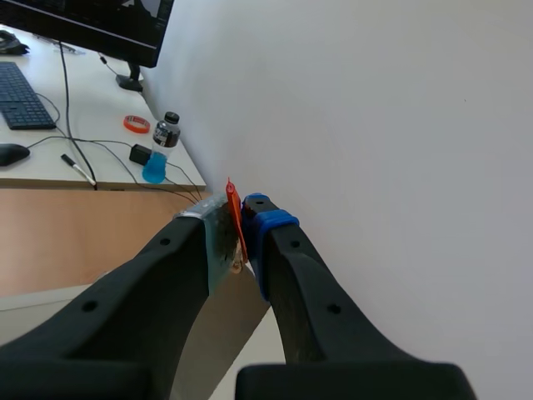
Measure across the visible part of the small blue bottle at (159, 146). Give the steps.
Real size ≈ 5.7 cm
Endpoints: (152, 144), (171, 150)
Size in pixels = √((171 - 152)² + (150 - 144)²) = 20 px
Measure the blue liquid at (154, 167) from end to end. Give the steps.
Real size ≈ 9.5 cm
Endpoints: (153, 183), (155, 152)
Size in pixels = √((155 - 153)² + (183 - 152)²) = 31 px
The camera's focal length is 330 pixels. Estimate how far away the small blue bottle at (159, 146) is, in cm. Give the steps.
Distance = focal length × real size / size in pixels = 330 × 5.7 / 20 = 94.0 cm
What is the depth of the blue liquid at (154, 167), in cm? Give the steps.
Distance = focal length × real size / size in pixels = 330 × 9.5 / 31 = 101.1 cm
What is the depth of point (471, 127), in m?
0.519
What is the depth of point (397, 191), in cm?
61.3
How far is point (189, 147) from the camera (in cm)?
123.2
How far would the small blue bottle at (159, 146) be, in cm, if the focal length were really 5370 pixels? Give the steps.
Distance = focal length × real size / size in pixels = 5370 × 5.7 / 20 = 1530.5 cm
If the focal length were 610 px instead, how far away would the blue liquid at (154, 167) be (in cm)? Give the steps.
Distance = focal length × real size / size in pixels = 610 × 9.5 / 31 = 186.9 cm
